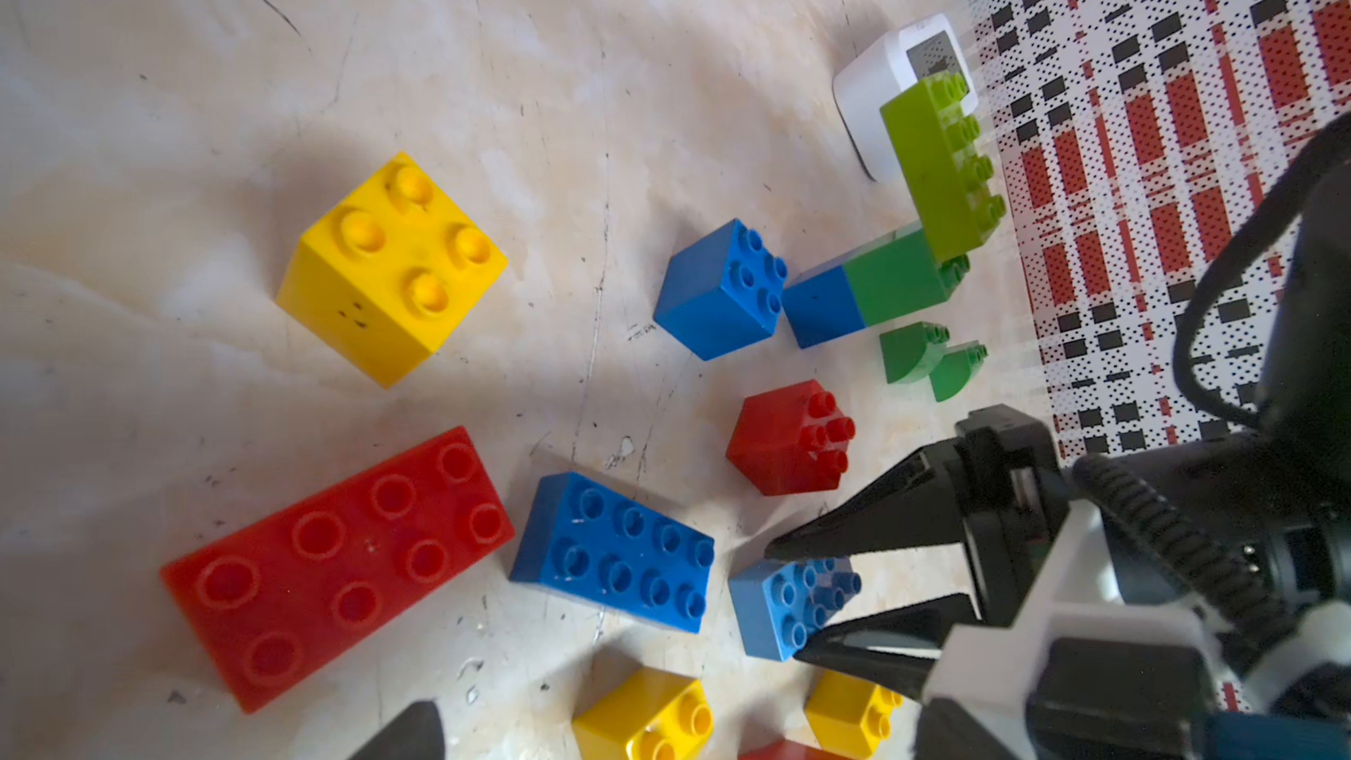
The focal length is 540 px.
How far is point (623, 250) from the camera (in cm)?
21.3
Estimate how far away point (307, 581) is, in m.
0.115
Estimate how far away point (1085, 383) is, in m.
0.630
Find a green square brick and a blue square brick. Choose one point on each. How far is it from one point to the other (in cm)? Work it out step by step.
Green square brick: pixel (933, 135), depth ≈ 20.7 cm
Blue square brick: pixel (603, 549), depth ≈ 16.3 cm
Difference across the image ≈ 18.5 cm
Depth difference = 20.7 − 16.3 = 4.4 cm
Distance = √(difference across the image² + depth difference²) = √(18.5² + 4.4²) = 19.0 cm
